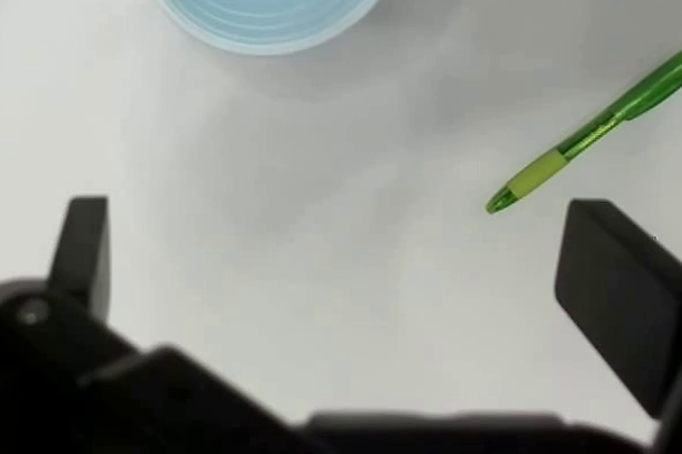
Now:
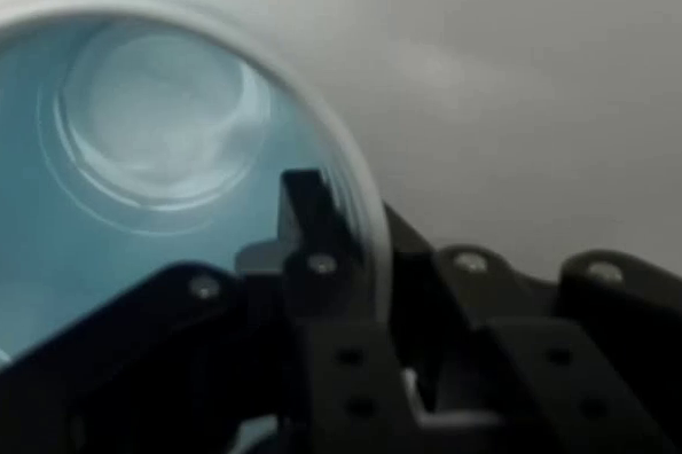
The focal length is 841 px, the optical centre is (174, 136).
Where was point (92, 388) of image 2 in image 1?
on the gripper
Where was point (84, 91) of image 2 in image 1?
out of view
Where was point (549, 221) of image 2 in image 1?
out of view
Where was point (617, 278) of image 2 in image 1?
on the gripper
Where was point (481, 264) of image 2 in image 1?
on the gripper
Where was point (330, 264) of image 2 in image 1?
on the gripper
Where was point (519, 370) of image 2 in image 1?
on the gripper
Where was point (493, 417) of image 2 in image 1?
on the gripper
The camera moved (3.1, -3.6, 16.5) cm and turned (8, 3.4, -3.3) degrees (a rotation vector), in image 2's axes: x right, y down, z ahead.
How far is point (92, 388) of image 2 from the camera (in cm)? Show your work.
Match in image 1: it moves with the camera, so can't triangulate
Depth ≈ 9.8 cm
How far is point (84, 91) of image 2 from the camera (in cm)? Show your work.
Match in image 1: out of view, so can't triangulate
Depth ≈ 24.1 cm
